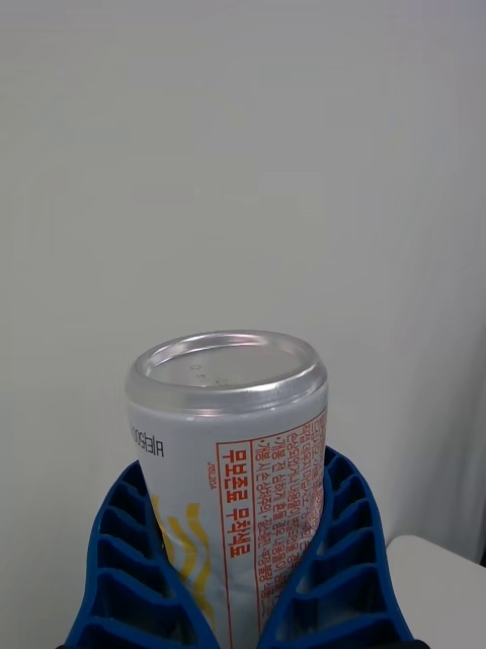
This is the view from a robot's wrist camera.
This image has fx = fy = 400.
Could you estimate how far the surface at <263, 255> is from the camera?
Roughly 300 mm.
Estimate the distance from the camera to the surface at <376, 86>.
368 mm, roughly.
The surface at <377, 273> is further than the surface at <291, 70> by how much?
My estimate is 133 mm.
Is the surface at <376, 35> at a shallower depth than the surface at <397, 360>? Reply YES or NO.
YES
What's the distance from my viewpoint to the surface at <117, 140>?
Roughly 211 mm.
